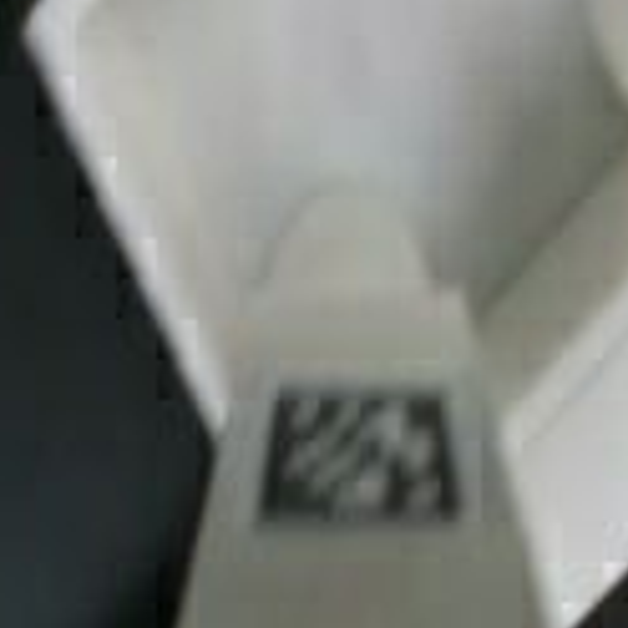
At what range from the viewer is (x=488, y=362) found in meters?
0.14

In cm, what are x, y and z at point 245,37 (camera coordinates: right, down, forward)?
(-1.2, -2.6, 13.9)

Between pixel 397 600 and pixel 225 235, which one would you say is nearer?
pixel 397 600

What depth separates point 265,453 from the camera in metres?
0.09

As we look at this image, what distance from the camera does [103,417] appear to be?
15.2 cm

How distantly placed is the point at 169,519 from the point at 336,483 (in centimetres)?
8.1

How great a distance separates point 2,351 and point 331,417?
83mm

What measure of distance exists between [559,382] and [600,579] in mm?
22

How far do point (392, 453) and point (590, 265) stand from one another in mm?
61

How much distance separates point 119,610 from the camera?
0.524 ft

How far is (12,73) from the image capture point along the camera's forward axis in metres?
0.14

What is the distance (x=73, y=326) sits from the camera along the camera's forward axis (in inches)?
5.87

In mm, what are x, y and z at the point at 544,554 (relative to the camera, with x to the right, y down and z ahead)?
(38, 22, 129)

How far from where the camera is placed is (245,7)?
138 millimetres

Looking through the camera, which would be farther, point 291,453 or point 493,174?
point 493,174

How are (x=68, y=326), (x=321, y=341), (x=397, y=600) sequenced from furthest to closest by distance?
1. (x=68, y=326)
2. (x=321, y=341)
3. (x=397, y=600)

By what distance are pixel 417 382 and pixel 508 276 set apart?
55 mm

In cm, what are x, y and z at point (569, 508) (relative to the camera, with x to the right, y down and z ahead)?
(4.2, 1.8, 12.8)

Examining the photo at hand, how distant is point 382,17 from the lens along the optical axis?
139 millimetres

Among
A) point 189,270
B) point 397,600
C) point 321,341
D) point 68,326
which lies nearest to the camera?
point 397,600

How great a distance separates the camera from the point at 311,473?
8.4 centimetres

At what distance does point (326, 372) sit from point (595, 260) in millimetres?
56

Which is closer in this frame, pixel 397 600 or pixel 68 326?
pixel 397 600
